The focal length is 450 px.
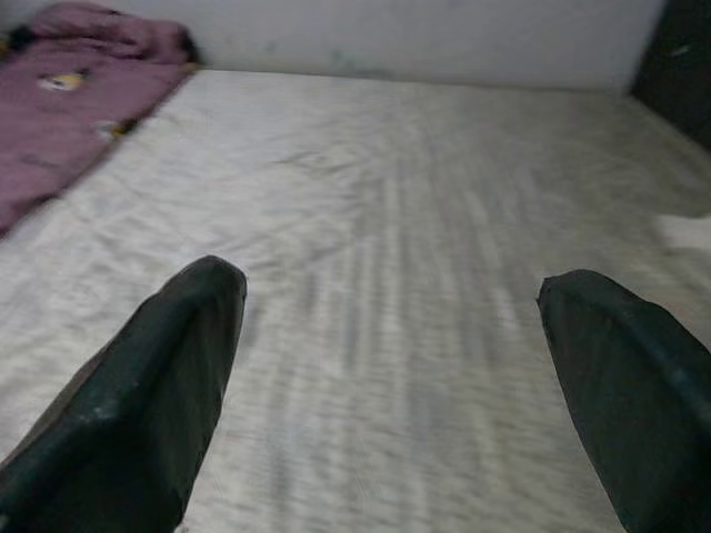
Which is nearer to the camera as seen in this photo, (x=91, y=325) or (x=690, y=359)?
(x=690, y=359)

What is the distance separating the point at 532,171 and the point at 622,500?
0.893 metres

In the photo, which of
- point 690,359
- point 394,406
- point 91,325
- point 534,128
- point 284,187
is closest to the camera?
point 690,359

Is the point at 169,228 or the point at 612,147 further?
the point at 612,147

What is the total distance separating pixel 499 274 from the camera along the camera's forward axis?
63.7 centimetres

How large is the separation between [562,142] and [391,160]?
40.7cm

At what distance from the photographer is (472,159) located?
91.3 centimetres

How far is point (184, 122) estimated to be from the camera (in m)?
0.978

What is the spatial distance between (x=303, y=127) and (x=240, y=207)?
1.097 feet

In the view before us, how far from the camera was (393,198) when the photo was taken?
30.67 inches

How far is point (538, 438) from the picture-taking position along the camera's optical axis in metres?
0.444

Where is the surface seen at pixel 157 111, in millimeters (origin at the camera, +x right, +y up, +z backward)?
(-446, 342, -1019)

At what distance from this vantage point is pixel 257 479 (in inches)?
15.72

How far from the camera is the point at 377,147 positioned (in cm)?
92.9

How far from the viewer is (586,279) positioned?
91 mm

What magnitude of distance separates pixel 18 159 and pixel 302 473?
2.442 ft

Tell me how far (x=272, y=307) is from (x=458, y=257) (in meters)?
0.279

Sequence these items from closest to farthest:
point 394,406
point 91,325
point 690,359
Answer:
point 690,359 → point 394,406 → point 91,325

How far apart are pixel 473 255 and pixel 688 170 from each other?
0.594 meters

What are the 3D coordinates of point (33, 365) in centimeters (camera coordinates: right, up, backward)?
(-34.3, -11.0, -48.4)

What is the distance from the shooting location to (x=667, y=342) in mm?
68

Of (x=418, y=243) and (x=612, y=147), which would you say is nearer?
(x=418, y=243)

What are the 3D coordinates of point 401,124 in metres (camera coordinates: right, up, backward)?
(0.105, 0.312, -1.021)
